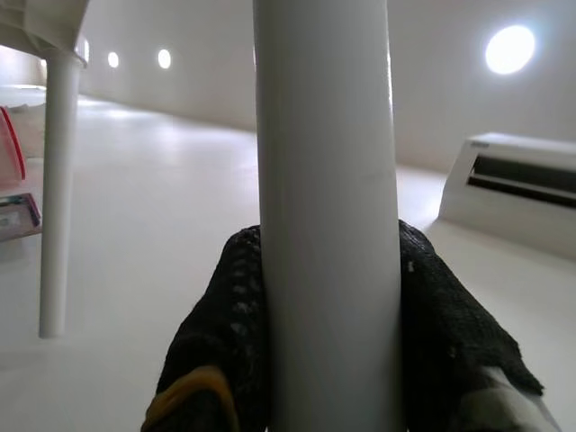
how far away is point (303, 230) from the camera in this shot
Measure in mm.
65
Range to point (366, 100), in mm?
65
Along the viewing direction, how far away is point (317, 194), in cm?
6.4
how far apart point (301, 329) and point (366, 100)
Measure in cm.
4.2
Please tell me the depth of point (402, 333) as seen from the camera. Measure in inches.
2.7
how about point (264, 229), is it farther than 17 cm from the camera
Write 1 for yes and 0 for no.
0
